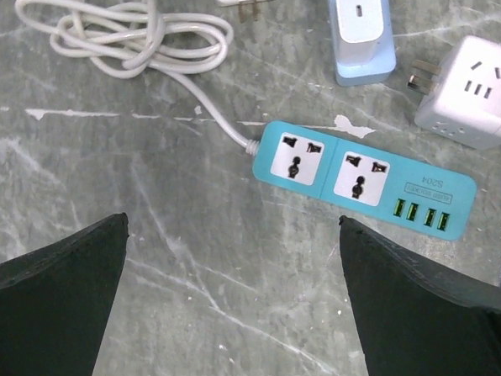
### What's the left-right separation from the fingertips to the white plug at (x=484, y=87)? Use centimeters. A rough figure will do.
Best guess: 16 centimeters right.

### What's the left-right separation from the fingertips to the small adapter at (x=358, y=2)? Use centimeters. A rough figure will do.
Best guess: 8 centimeters right.

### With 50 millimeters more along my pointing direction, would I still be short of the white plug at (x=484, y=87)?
yes

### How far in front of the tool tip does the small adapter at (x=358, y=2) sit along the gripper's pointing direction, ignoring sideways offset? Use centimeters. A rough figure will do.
16 centimeters or so.

